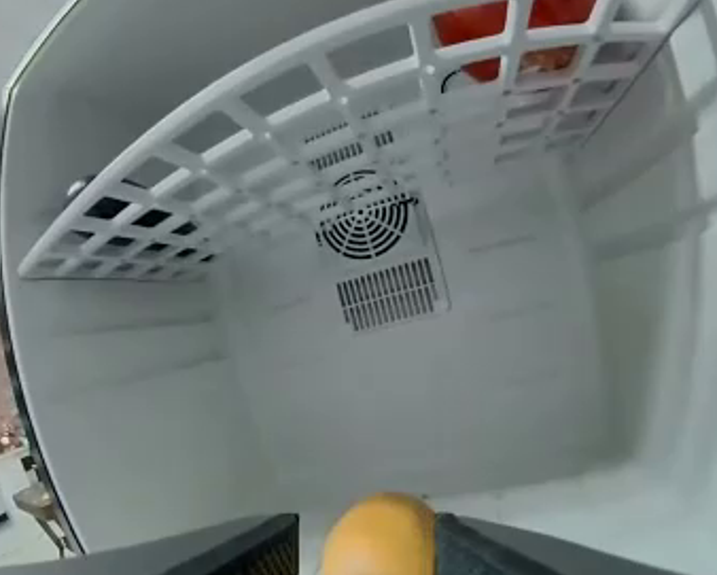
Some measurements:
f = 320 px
Input: 20 centimeters — is the spot at pixel (236, 281) closer than that to the camera?
Output: No.
Input: Give the 3D distance separating the spot at pixel (535, 283) and the spot at pixel (88, 295). Answer in centimeters. Reply in plain English.
Output: 34.0 centimeters or so.
Input: Report the depth value at the spot at pixel (88, 295). Answer in centimeters. Reply in plain English.
Output: Roughly 19.2 centimeters.
Input: Quick one: the spot at pixel (457, 382) nearer the lens than the spot at pixel (582, 105)?
Output: No.
